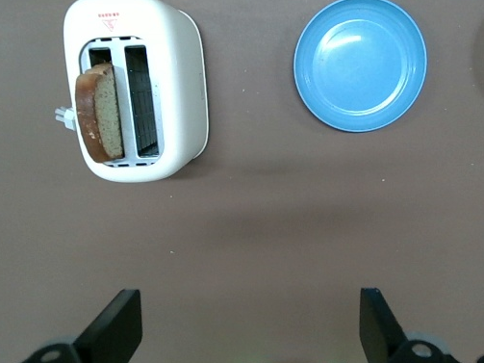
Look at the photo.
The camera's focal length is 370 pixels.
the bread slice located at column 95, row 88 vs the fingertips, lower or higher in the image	higher
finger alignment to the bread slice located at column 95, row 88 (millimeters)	177 left / 112 up
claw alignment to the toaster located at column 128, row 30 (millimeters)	154 left / 179 up
